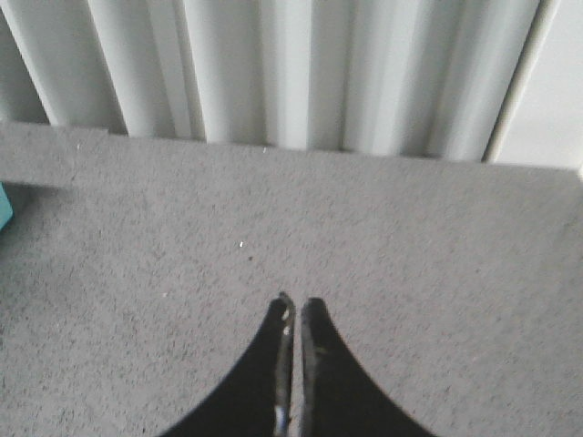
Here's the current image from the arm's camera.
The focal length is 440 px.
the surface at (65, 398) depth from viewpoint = 40 cm
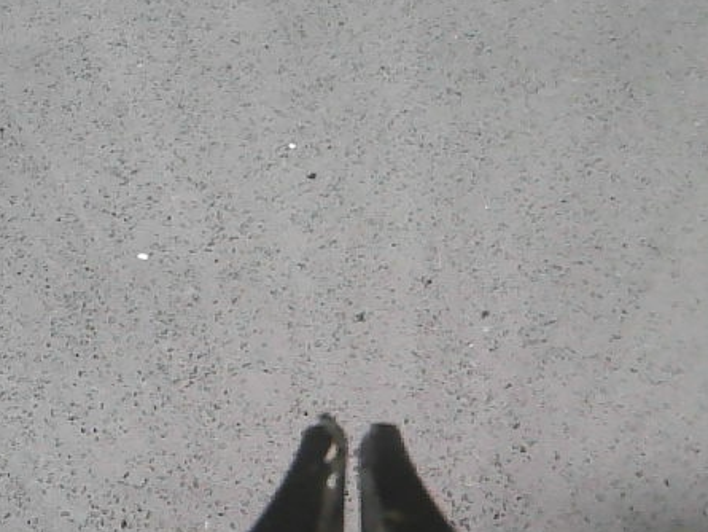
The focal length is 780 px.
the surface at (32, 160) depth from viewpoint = 45 cm
